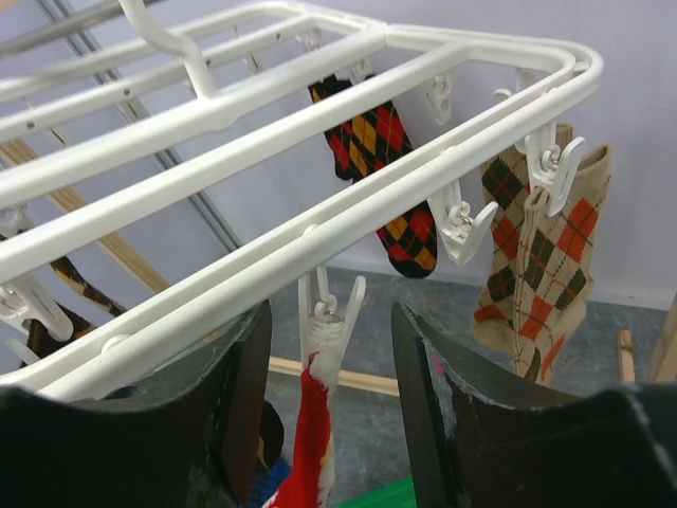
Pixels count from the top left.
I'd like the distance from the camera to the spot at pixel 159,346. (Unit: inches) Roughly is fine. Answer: ~5 inches
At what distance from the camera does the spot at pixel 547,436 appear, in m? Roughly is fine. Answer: ~0.05 meters
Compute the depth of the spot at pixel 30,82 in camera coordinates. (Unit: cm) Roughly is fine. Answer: ~32 centimeters
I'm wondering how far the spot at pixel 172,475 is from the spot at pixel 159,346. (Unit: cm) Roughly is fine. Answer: ~8 centimeters
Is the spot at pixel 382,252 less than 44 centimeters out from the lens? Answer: no
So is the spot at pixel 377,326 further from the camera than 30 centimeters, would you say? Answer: yes
